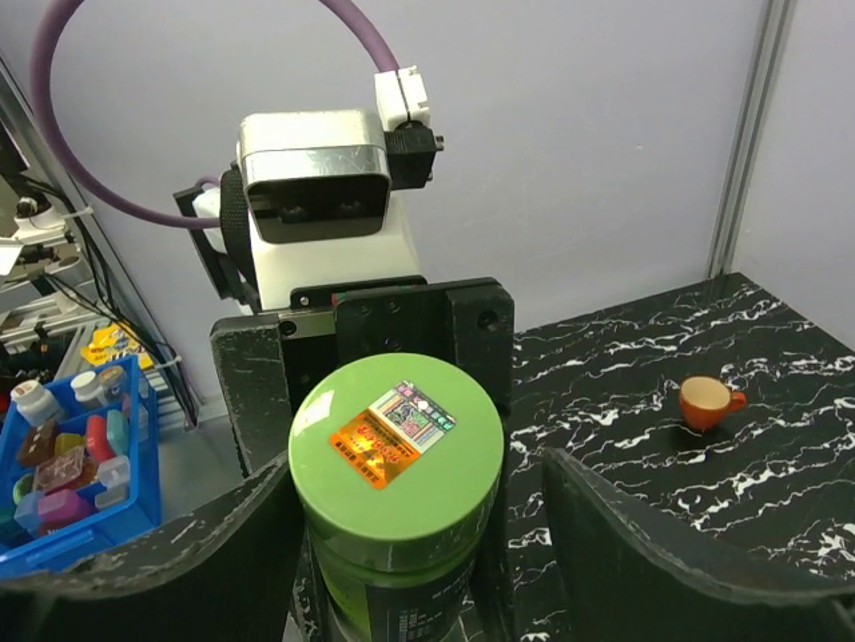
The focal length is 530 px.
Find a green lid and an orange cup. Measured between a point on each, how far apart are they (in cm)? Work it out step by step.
Green lid: pixel (390, 507), depth: about 11.1 cm
Orange cup: pixel (708, 400), depth: about 64.7 cm
Difference in the image plane: about 35.6 cm
Depth difference = 64.7 - 11.1 = 53.6 cm
Total distance = sqrt(difference in the image plane^2 + depth difference^2) = sqrt(35.6^2 + 53.6^2) = 64.3 cm
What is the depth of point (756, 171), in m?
0.896
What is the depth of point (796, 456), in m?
0.638
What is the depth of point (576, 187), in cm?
89.0
